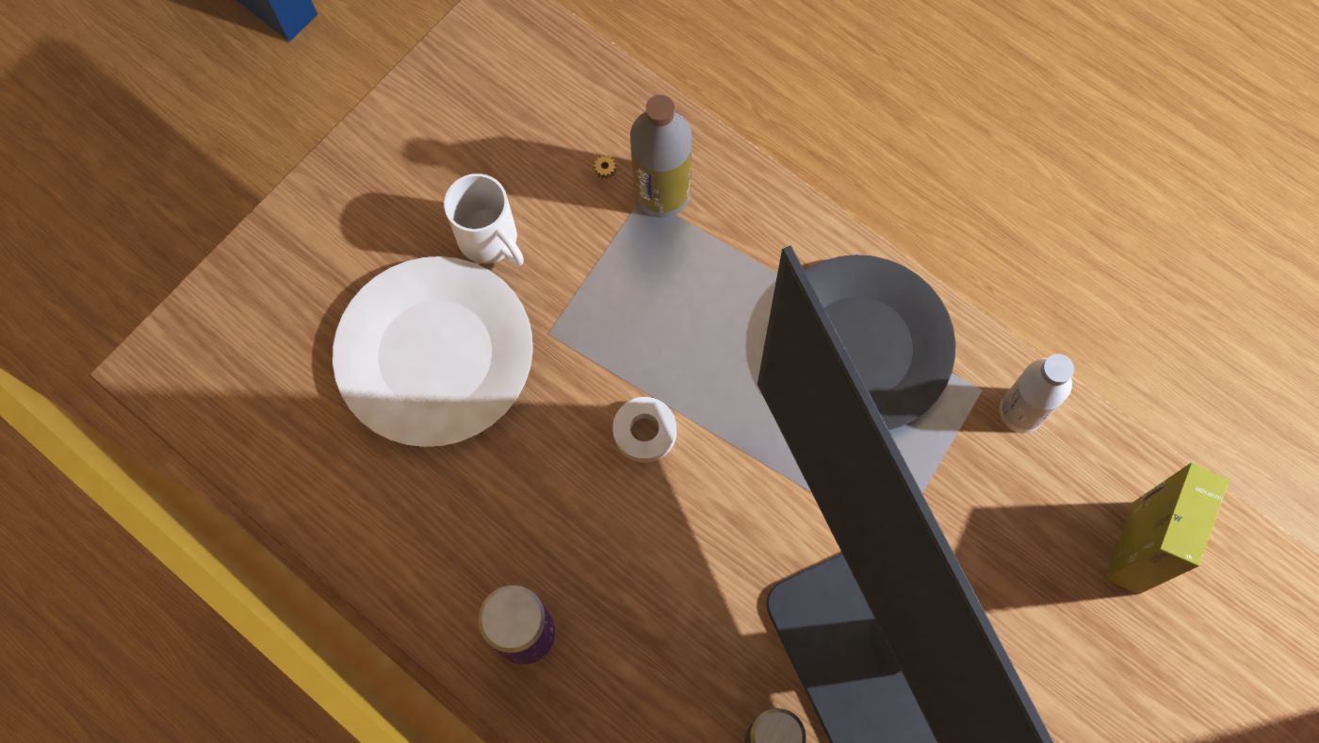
### From the viewpoint of this shot, is point (1016, 328) under 5.2 m away?
Yes

### What's the camera-distance offset of the mug seen at (480, 210) beyond the box seen at (1167, 529)? Use a full sentence.
The depth offset of the mug seen at (480, 210) relative to the box seen at (1167, 529) is 0.30 m.

### Camera-to-gear seen at (605, 172) range? Use a full sentence.
The distance from the camera to the gear seen at (605, 172) is 1.62 m.

### Quick check: how far is the box seen at (1167, 529) from the gear seen at (605, 172)? Use a full sentence.
The vector from the box seen at (1167, 529) to the gear seen at (605, 172) has a length of 0.74 m.

